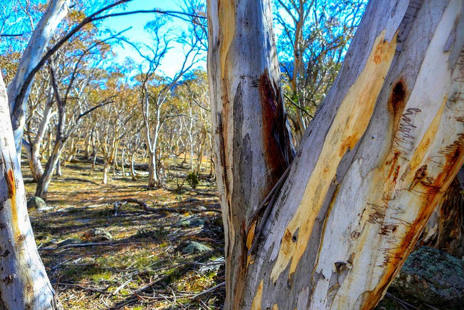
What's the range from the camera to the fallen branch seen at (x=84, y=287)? about 4.79 metres
